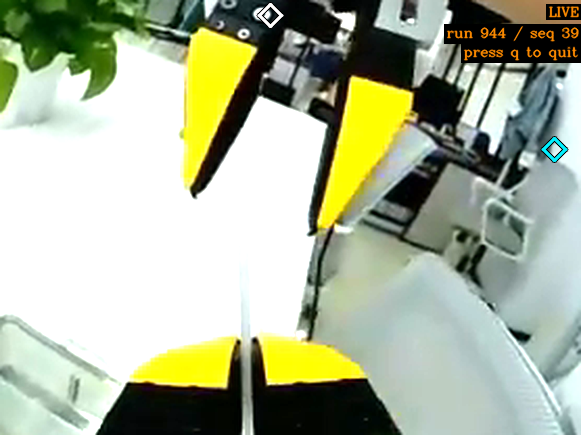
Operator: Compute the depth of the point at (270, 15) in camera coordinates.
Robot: 13.0 cm
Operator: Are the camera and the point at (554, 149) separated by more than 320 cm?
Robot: No
